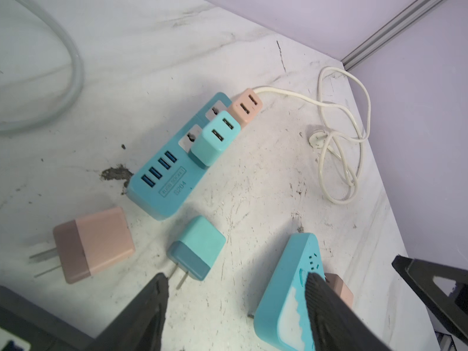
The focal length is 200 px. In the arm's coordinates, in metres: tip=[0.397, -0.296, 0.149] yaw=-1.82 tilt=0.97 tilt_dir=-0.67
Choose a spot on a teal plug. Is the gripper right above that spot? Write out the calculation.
Teal plug: at (195, 251)
Where the gripper would land: (170, 273)
Error right in the picture ≈ 0.015 m
Error up in the picture ≈ 0.018 m
Picture right, in the arm's axes = (cos(yaw), sin(yaw)) = (cos(-1.82), sin(-1.82)) = (-0.247, -0.969)
Picture up, in the arm's axes = (-sin(yaw), cos(yaw)) = (0.969, -0.247)
Move = error right × picture right + error up × picture up = 0.015 × (-0.247, -0.969) + 0.018 × (0.969, -0.247) = (0.014, -0.019) m
Goal = tip + move = (0.397, -0.296) + (0.014, -0.019) = (0.411, -0.315) m
Distance to move = √(0.014² + (-0.019)²) = 0.024 m
Lined up (within 0.02 m)? 0.024 ≥ 0.02, so no
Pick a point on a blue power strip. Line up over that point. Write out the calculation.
Blue power strip: at (163, 182)
Where the gripper would land: (170, 273)
Error right in the picture ≈ -0.023 m
Error up in the picture ≈ 0.075 m
Picture right, in the arm's axes = (cos(yaw), sin(yaw)) = (cos(-1.82), sin(-1.82)) = (-0.247, -0.969)
Picture up, in the arm's axes = (-sin(yaw), cos(yaw)) = (0.969, -0.247)
Move = error right × picture right + error up × picture up = -0.023 × (-0.247, -0.969) + 0.075 × (0.969, -0.247) = (0.078, 0.004) m
Goal = tip + move = (0.397, -0.296) + (0.078, 0.004) = (0.475, -0.292) m
Distance to move = √(0.078² + 0.004²) = 0.078 m
Lined up before moving (within 0.02 m)? 0.078 ≥ 0.02, so no
